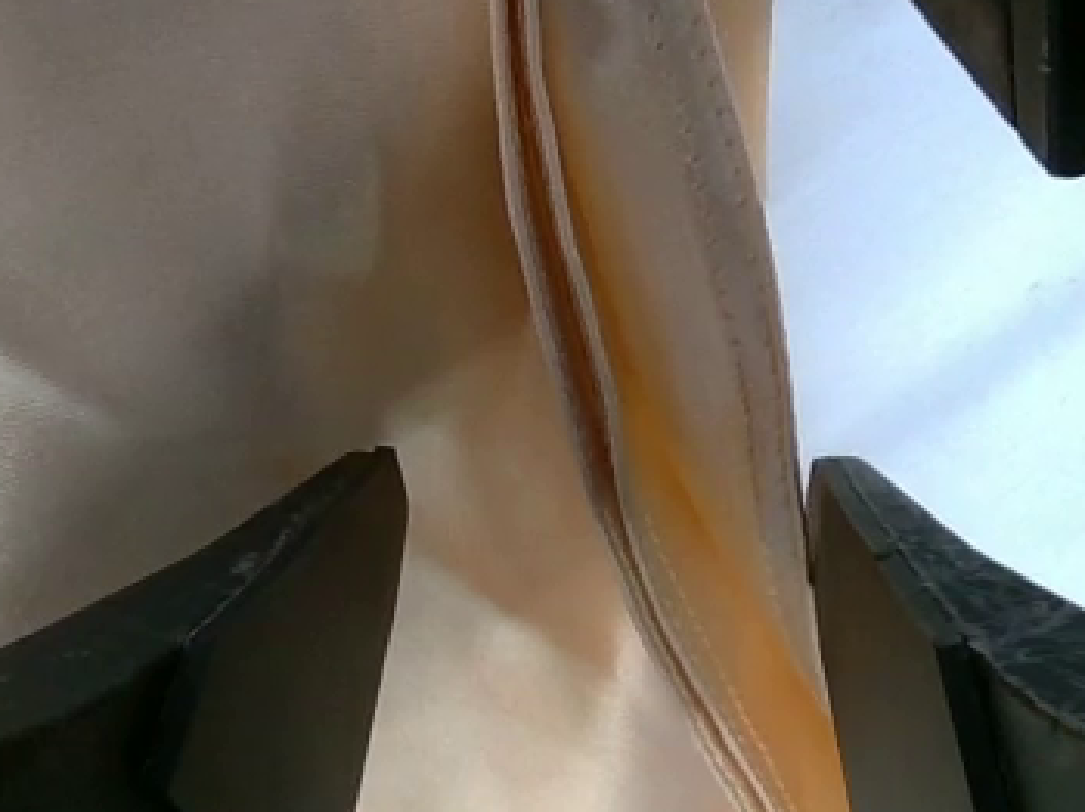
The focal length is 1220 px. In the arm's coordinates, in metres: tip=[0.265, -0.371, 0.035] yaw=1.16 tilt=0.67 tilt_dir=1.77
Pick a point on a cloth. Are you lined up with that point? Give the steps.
Cloth: at (212, 1)
Where the gripper would land if lowered straight down: (575, 448)
Error right in the image ≈ -0.031 m
Error up in the image ≈ 0.059 m
Image right, in the arm's axes = (cos(yaw), sin(yaw)) = (cos(1.16), sin(1.16)) = (0.399, 0.917)
Image up, in the arm's axes = (-sin(yaw), cos(yaw)) = (-0.917, 0.399)
Move = error right × image right + error up × image up = -0.031 × (0.399, 0.917) + 0.059 × (-0.917, 0.399) = (-0.066, -0.005) m
New position = tip + move = (0.265, -0.371) + (-0.066, -0.005) = (0.199, -0.376) m
Distance to move = √((-0.066)² + (-0.005)²) = 0.066 m
Lined up (within 0.02 m)? 0.066 ≥ 0.02, so no
